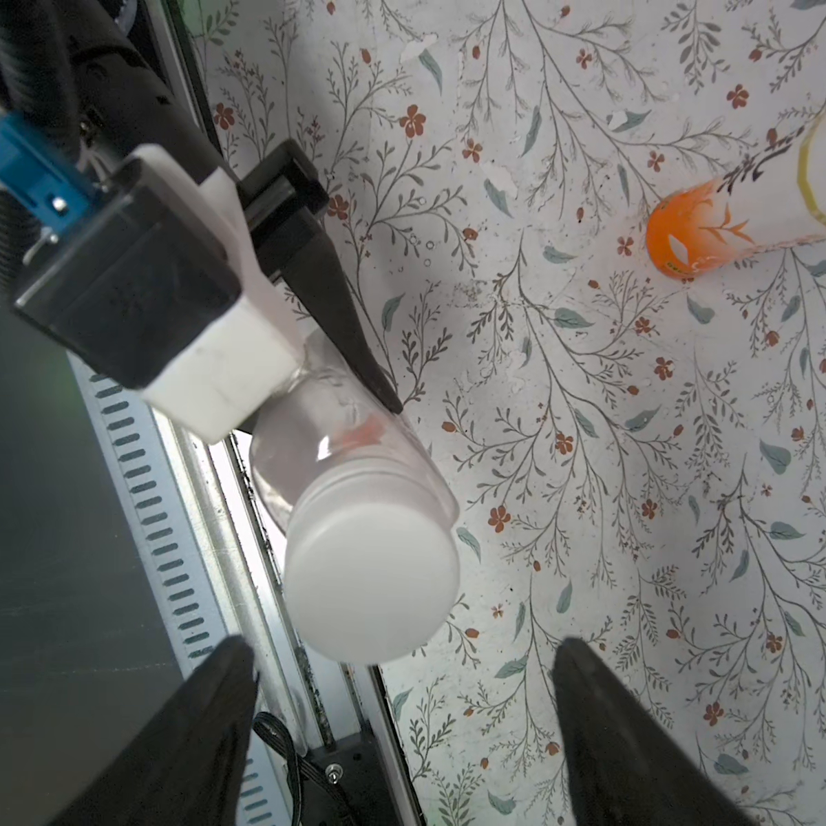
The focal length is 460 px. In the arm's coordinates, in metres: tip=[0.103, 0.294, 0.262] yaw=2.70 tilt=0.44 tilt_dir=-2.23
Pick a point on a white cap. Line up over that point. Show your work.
White cap: pixel (369, 548)
Going straight down, the gripper lands at: (402, 646)
Offset right in the picture ≈ -0.007 m
Offset up in the picture ≈ 0.022 m
Picture right, in the arm's axes = (cos(yaw), sin(yaw)) = (cos(2.70), sin(2.70)) = (-0.904, 0.427)
Picture up, in the arm's axes = (-sin(yaw), cos(yaw)) = (-0.427, -0.904)
Move = offset right · picture right + offset up · picture up = -0.007 · (-0.904, 0.427) + 0.022 · (-0.427, -0.904) = (-0.003, -0.023) m
Target = tip + move = (0.103, 0.294) + (-0.003, -0.023) = (0.100, 0.271) m
Length of the move = √((-0.003)² + (-0.023)²) = 0.023 m
Lined up before the move (within 0.02 m)? 0.023 ≥ 0.02, so no
